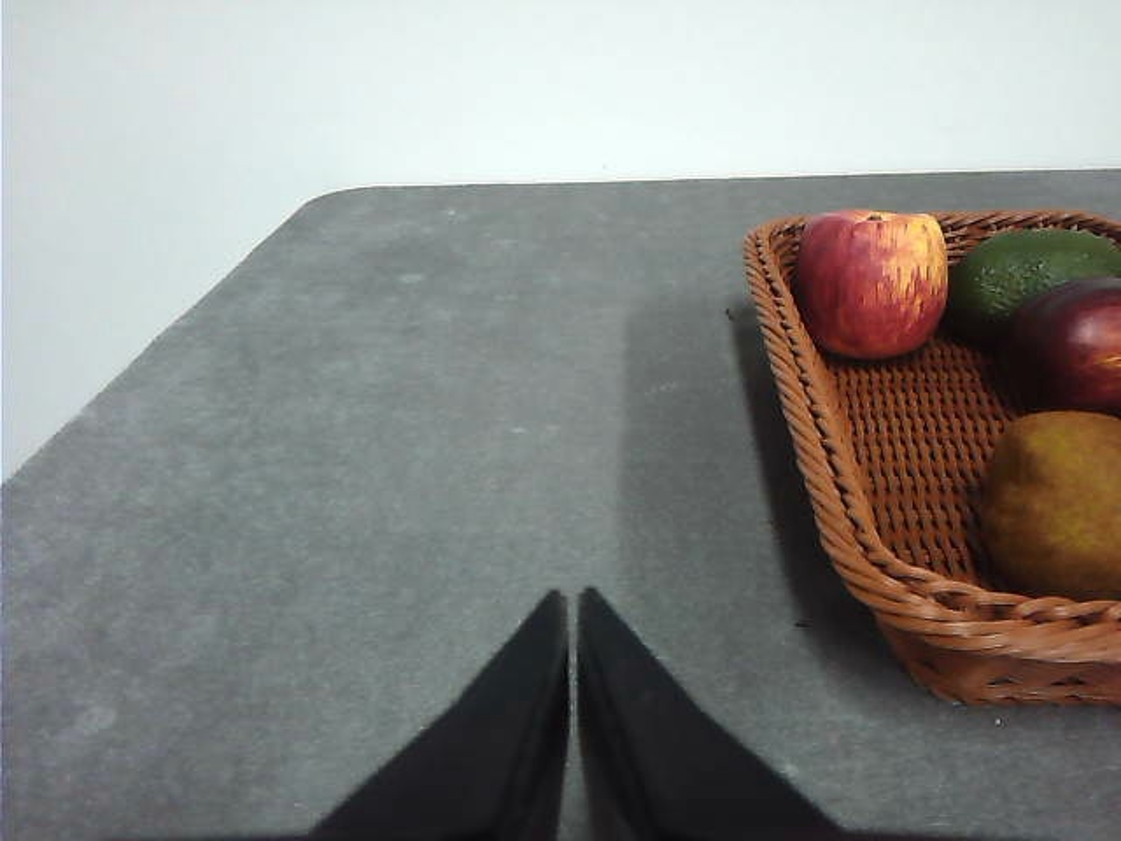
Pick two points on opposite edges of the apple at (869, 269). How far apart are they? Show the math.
Physical size ~ 6.8 cm
Opposite edges: (869, 211), (869, 358)
Apparent size = 358 - 211 = 147 px
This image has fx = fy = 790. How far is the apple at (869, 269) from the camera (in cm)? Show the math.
Depth = focal length * physical size / apparent size = 790 * 6.8 / 147 = 36.5 cm
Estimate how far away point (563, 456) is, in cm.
35.8
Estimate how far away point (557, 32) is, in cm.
64.4
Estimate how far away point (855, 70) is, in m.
0.654
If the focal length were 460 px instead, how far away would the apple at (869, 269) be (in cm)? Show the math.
Depth = focal length * physical size / apparent size = 460 * 6.8 / 147 = 21.3 cm
